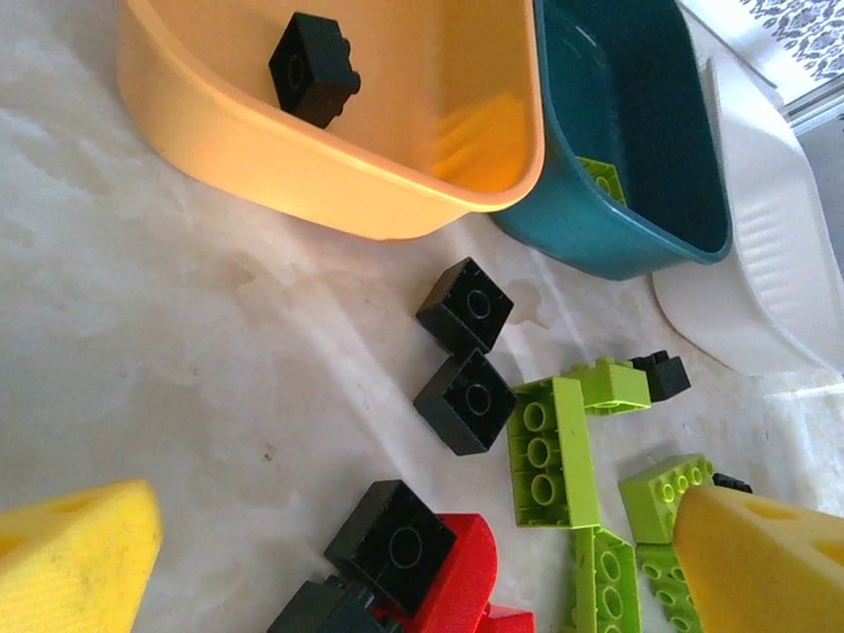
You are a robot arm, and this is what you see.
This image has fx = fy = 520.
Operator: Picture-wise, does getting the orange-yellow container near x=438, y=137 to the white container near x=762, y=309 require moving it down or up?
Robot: Down.
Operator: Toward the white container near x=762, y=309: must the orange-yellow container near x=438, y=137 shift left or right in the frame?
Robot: Right.
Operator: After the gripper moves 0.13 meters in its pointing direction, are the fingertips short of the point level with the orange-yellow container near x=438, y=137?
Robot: Yes.
